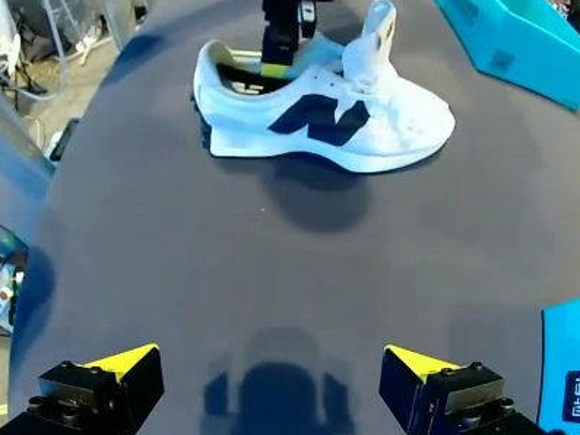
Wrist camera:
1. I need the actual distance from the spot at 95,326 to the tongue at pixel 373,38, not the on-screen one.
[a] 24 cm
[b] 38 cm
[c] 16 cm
[b] 38 cm
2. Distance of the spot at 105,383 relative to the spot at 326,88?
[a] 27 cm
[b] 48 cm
[a] 27 cm
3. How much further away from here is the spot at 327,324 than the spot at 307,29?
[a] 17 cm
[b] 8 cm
[b] 8 cm
